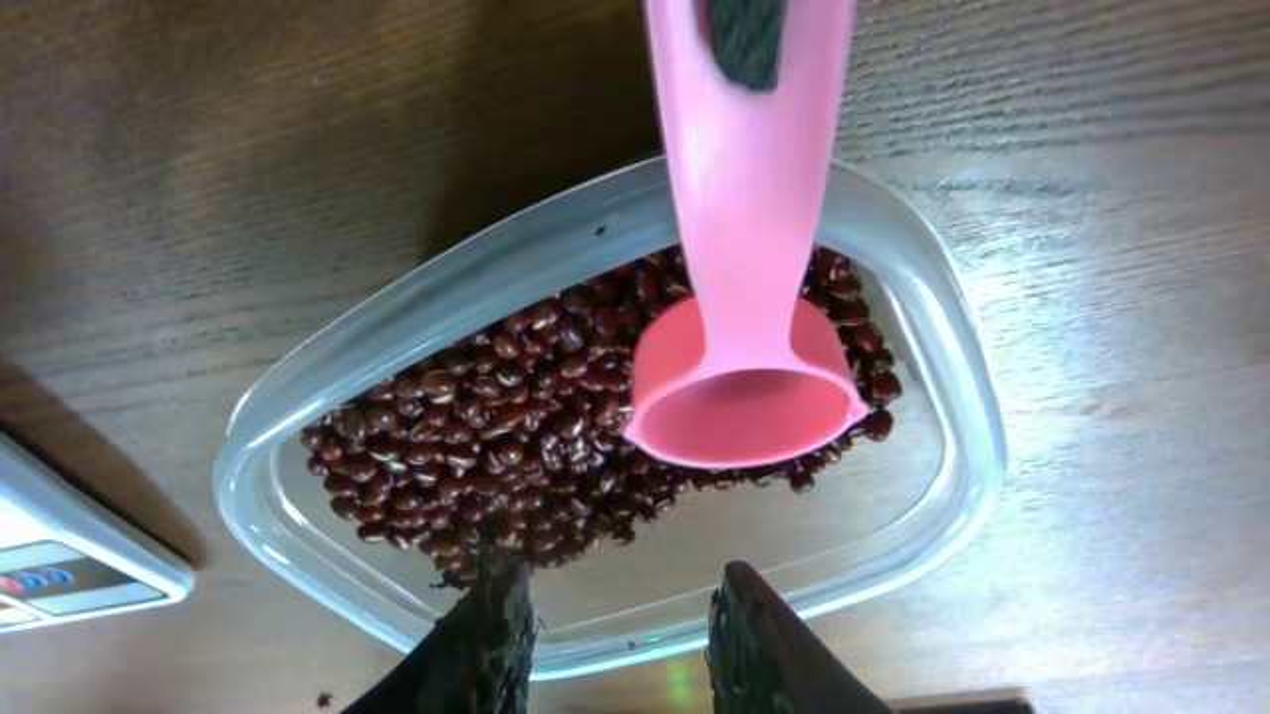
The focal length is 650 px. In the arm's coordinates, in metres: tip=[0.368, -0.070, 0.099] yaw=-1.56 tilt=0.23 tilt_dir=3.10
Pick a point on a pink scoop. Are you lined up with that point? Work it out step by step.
Pink scoop: pixel (747, 397)
Where the gripper would land: (633, 372)
Error right in the image: about 0.026 m
Error up in the image: about -0.010 m
Image right, in the arm's axes = (cos(yaw), sin(yaw)) = (cos(-1.56), sin(-1.56)) = (0.011, -1.000)
Image up, in the arm's axes = (-sin(yaw), cos(yaw)) = (1.000, 0.011)
Move = error right * image right + error up * image up = 0.026 * (0.011, -1.000) + (-0.010) * (1.000, 0.011) = (-0.010, -0.026) m
Goal = tip + move = (0.368, -0.070) + (-0.010, -0.026) = (0.358, -0.096) m
Distance to move = sqrt((-0.010)^2 + (-0.026)^2) = 0.028 m
Lined up (within 0.02 m)? 0.028 >= 0.02, so no
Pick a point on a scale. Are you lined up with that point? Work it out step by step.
Scale: pixel (86, 568)
Where the gripper would land: (633, 372)
Error right in the image: about -0.222 m
Error up in the image: about -0.141 m
Image right, in the arm's axes = (cos(yaw), sin(yaw)) = (cos(-1.56), sin(-1.56)) = (0.011, -1.000)
Image up, in the arm's axes = (-sin(yaw), cos(yaw)) = (1.000, 0.011)
Move = error right * image right + error up * image up = -0.222 * (0.011, -1.000) + (-0.141) * (1.000, 0.011) = (-0.143, 0.220) m
Goal = tip + move = (0.368, -0.070) + (-0.143, 0.220) = (0.225, 0.150) m
Distance to move = sqrt((-0.143)^2 + 0.220^2) = 0.262 m
Lined up (within 0.02 m)? 0.262 >= 0.02, so no
